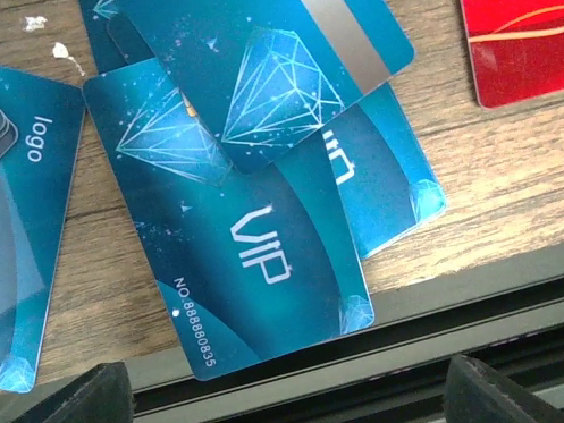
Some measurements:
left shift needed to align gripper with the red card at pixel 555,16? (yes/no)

no

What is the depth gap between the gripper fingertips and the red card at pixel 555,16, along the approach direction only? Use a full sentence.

Looking down the gripper's axis, the fingertips are behind the red card at pixel 555,16 by 0.057 m.

